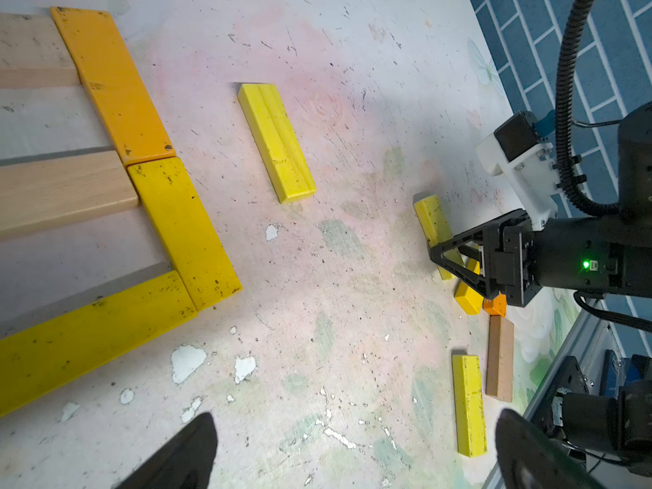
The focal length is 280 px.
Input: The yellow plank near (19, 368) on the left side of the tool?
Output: Yes.
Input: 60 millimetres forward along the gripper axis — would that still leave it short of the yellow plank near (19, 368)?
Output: No.
